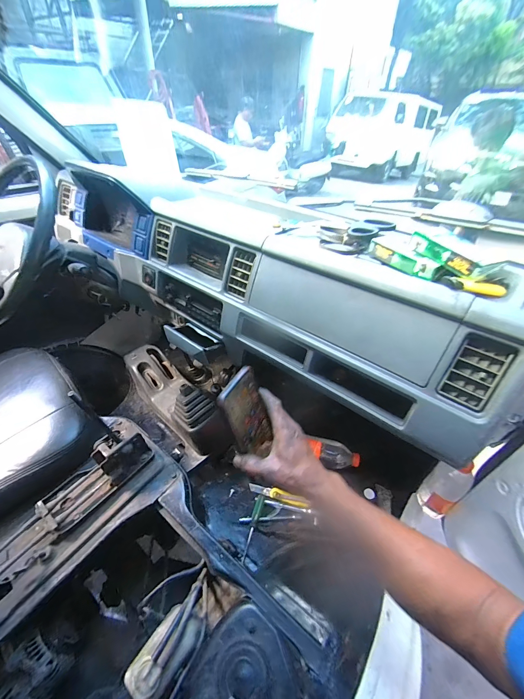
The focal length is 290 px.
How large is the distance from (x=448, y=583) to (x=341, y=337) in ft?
1.022

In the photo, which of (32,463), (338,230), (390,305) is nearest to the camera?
(390,305)

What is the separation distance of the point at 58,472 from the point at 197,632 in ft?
1.542

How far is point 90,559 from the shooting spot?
2.772 feet

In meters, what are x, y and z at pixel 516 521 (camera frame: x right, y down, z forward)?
(0.486, 0.329, 0.559)

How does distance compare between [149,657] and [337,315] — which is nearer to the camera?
[337,315]

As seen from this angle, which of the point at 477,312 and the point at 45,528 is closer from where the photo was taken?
the point at 477,312

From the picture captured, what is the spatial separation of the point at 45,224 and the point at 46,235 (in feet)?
0.070

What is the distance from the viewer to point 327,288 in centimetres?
42.9

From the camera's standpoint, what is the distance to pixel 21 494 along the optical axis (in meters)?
0.650

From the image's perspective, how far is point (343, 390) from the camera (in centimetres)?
45.2

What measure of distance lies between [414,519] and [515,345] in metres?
0.759

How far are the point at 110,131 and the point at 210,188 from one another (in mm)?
464

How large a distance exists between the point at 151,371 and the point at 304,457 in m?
0.786

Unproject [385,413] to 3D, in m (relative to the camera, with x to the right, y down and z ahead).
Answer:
(0.174, 0.091, 0.413)

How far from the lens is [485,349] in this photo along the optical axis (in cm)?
34.7

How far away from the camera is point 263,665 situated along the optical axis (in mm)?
450

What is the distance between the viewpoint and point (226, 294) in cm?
54.5

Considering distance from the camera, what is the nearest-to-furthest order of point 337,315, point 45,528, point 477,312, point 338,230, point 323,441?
point 477,312 < point 337,315 < point 338,230 < point 45,528 < point 323,441

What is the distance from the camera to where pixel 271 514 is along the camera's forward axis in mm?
801

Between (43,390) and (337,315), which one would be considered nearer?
(337,315)

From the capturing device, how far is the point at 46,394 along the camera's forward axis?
2.475 feet

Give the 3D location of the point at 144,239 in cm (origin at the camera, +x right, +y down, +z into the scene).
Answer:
(-25.8, -24.2, 64.0)
